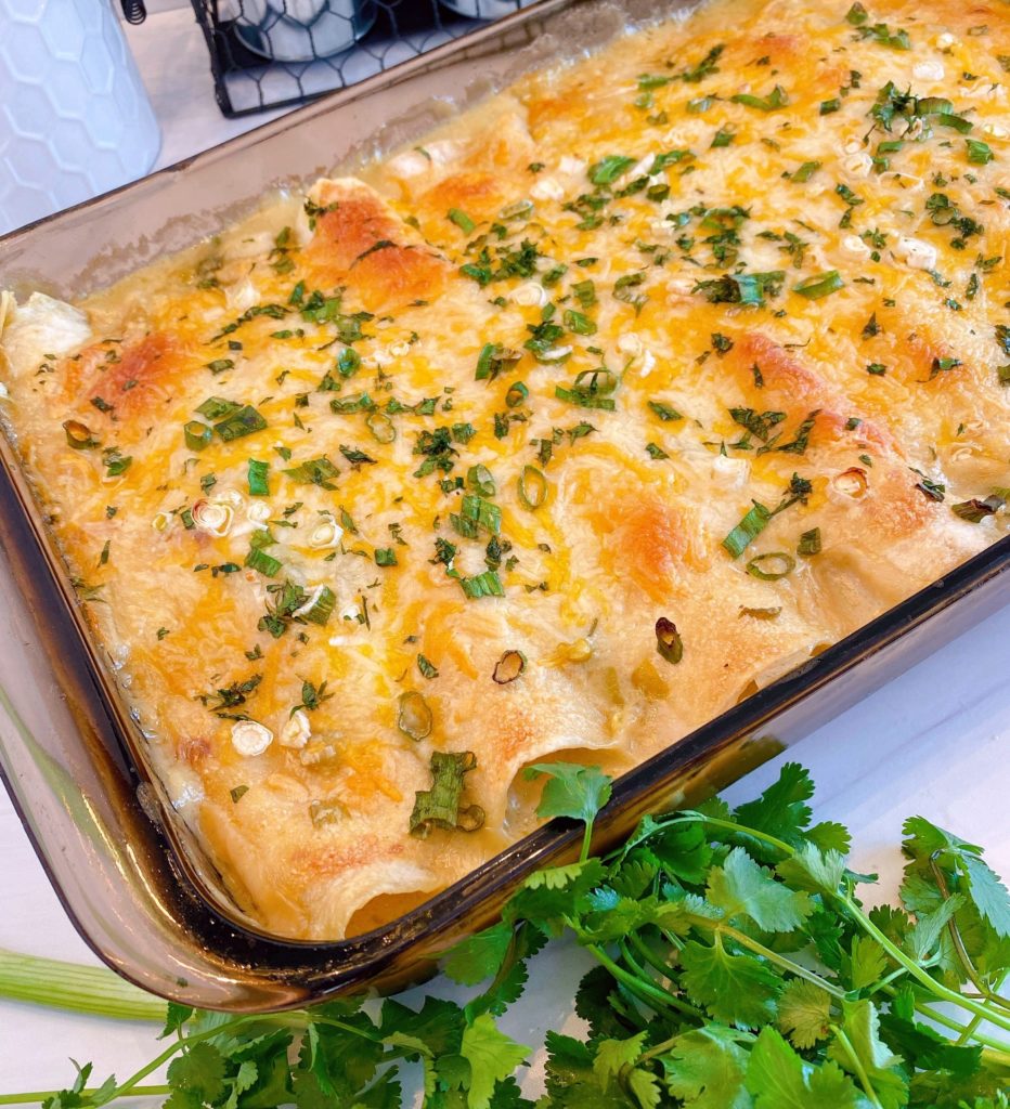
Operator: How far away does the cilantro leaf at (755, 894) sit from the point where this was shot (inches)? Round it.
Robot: 14
